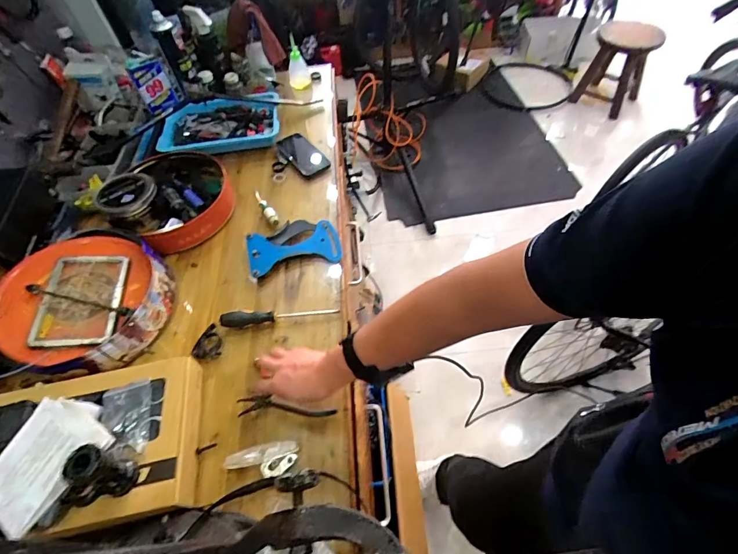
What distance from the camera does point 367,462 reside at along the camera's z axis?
0.622 m

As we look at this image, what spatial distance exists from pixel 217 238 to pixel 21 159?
1.744 feet

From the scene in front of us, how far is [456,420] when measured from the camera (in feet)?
4.409

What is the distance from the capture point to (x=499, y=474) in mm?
757

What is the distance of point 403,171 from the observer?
2.234 meters

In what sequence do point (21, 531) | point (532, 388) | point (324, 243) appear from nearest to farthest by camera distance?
point (21, 531), point (324, 243), point (532, 388)

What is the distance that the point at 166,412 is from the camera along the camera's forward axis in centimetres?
61.3

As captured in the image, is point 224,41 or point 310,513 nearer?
point 310,513

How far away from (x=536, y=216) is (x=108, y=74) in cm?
187.6

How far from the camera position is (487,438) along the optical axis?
1.335 meters

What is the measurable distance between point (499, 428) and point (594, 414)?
3.177ft

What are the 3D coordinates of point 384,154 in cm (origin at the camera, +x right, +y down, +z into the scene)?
(9.7, -74.4, 234.5)

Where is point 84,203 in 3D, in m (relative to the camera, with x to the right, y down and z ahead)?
(-0.685, -0.177, 0.933)

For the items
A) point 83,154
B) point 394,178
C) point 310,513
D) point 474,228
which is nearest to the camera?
point 310,513

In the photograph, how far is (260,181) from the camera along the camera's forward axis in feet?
3.205

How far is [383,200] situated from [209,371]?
1492mm

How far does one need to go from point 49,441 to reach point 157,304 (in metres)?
0.270

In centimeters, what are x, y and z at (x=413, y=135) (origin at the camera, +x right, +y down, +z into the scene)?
(27.3, -87.0, 238.2)

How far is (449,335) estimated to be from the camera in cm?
44.8

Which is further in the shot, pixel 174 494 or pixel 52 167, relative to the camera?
pixel 52 167

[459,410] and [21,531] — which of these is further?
[459,410]

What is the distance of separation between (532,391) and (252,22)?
4.729ft

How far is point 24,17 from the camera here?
93.7 centimetres
